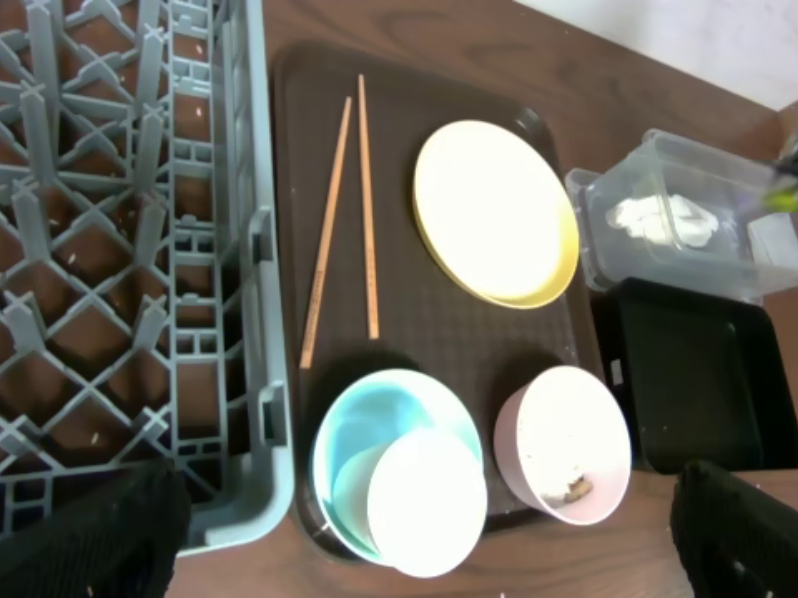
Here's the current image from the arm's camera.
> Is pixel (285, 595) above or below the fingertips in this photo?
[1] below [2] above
1
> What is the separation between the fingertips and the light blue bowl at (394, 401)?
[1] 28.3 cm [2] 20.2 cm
1
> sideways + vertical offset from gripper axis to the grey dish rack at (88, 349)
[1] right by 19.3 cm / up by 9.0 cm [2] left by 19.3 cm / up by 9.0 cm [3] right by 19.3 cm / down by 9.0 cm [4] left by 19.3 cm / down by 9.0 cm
4
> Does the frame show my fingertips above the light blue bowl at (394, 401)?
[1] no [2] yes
1
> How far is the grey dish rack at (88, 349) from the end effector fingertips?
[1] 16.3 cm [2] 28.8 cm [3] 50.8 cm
2
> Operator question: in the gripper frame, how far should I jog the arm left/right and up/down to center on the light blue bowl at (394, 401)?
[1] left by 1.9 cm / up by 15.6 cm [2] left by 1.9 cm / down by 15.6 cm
2
